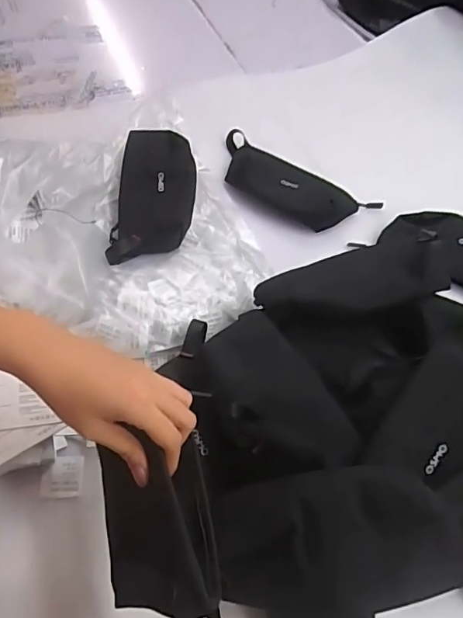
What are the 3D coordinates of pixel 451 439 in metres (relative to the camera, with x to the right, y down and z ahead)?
(0.170, 0.104, 0.432)

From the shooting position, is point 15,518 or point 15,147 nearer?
point 15,518

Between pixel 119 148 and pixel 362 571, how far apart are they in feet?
1.784

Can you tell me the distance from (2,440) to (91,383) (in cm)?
15.3

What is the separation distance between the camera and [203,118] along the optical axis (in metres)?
0.953

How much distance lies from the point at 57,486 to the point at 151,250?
287 millimetres

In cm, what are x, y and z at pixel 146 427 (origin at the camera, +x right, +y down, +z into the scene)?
(-6.1, 8.1, 33.7)

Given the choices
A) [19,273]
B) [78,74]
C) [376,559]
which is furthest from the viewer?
[78,74]

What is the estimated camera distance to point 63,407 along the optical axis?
0.336 meters

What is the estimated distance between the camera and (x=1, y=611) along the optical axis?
0.401m

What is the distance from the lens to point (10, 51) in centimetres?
84.1

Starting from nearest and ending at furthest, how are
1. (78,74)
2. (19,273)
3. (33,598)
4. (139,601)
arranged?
(139,601) → (33,598) → (19,273) → (78,74)

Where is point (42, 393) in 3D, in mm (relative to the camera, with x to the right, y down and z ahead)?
(-135, 60, 336)

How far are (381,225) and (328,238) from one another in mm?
82

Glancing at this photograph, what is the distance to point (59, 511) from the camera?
0.443m

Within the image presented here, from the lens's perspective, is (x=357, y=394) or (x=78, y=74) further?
(x=78, y=74)

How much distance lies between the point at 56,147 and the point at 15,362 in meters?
0.432

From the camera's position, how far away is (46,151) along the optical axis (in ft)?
2.098

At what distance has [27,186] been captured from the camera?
575 mm

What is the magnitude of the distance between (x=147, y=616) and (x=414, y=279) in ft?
1.242

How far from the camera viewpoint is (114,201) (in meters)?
0.635

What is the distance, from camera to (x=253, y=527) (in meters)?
0.379

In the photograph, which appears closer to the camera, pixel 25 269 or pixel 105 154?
pixel 25 269
